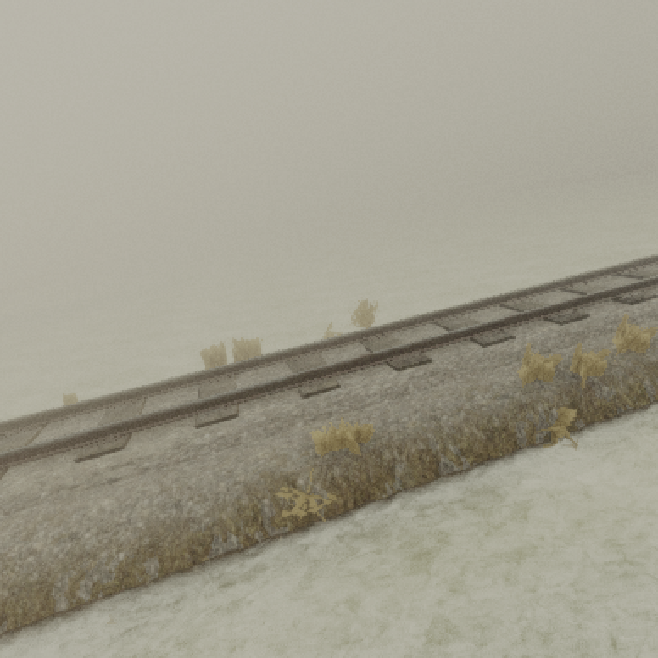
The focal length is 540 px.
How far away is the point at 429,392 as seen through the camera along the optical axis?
742 centimetres

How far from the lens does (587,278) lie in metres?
10.6

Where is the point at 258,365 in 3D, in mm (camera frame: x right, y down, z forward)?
(-1130, 549, 9701)

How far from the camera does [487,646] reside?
4.90 metres

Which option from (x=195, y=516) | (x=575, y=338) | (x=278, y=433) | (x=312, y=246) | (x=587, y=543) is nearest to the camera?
(x=587, y=543)

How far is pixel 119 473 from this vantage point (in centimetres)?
712

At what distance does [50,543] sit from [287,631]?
2575 millimetres

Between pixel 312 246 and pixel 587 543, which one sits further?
pixel 312 246

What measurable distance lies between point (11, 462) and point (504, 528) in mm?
6135

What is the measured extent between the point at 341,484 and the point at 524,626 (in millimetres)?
2251

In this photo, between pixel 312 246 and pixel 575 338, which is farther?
pixel 312 246

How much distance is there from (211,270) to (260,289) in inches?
605

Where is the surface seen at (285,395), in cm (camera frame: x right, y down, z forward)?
(-56, 89, 813)

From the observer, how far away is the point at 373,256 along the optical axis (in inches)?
1267

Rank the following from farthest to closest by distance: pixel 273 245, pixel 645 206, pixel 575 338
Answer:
pixel 273 245, pixel 645 206, pixel 575 338

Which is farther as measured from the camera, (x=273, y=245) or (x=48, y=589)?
(x=273, y=245)

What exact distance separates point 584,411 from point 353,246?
34.2m

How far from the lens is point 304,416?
7.46 m

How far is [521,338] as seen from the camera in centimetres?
825

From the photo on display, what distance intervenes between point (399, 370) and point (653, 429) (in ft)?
11.3

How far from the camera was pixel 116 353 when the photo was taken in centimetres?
2016
